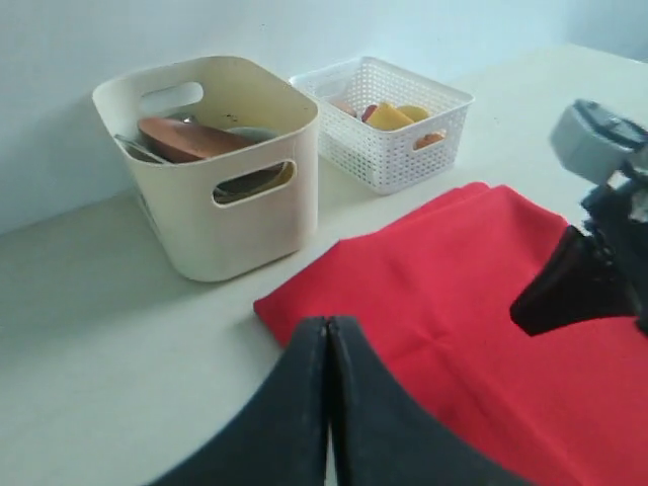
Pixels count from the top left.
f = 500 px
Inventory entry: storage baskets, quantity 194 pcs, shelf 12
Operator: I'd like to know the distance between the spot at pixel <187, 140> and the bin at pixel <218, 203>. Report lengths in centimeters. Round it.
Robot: 8 cm
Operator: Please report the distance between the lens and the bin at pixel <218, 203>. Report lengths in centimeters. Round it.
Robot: 45 cm
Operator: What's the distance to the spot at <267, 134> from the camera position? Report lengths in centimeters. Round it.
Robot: 56 cm
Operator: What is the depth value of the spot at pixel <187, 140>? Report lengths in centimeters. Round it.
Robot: 49 cm
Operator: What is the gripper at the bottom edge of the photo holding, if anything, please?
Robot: Nothing that can be seen
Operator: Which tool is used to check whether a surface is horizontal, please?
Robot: A spirit level
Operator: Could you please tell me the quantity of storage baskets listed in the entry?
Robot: 194 pcs
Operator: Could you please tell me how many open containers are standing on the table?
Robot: There are two open containers on the table.
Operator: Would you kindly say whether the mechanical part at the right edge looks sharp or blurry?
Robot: The mechanical part at the right edge looks blurry.
